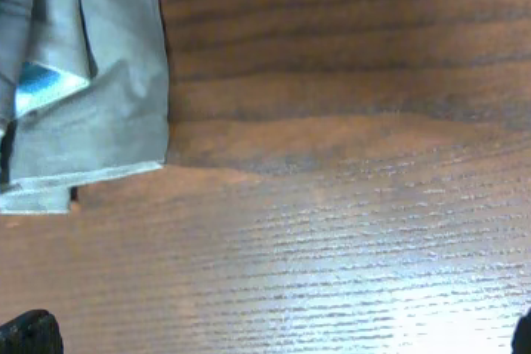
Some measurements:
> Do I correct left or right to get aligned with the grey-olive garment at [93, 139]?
Left.
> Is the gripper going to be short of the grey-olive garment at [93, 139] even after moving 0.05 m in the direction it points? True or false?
True.
